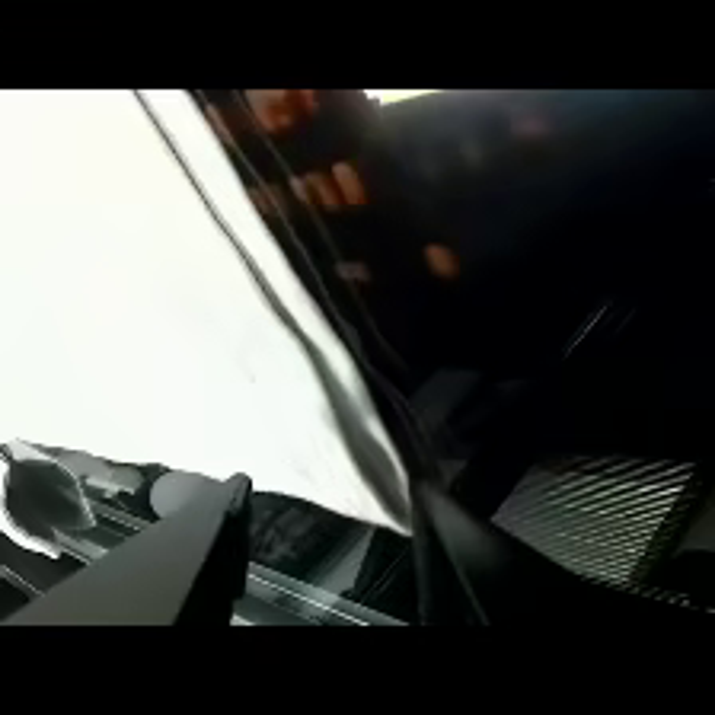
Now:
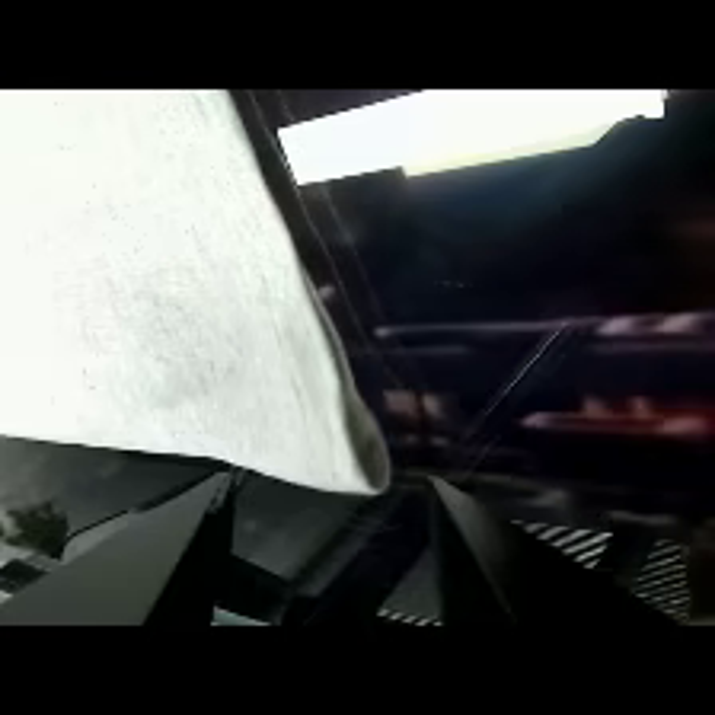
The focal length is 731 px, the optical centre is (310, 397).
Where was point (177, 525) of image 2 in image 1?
on the gripper
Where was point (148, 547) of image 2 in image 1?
on the gripper
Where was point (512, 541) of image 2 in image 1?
on the gripper
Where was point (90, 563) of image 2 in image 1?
on the gripper
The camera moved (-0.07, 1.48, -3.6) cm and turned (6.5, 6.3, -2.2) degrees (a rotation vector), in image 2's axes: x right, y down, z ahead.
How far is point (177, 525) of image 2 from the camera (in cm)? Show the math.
Match in image 1: it moves with the camera, so can't triangulate
Depth ≈ 17.4 cm
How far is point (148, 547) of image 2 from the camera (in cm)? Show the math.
Match in image 1: it moves with the camera, so can't triangulate
Depth ≈ 15.6 cm
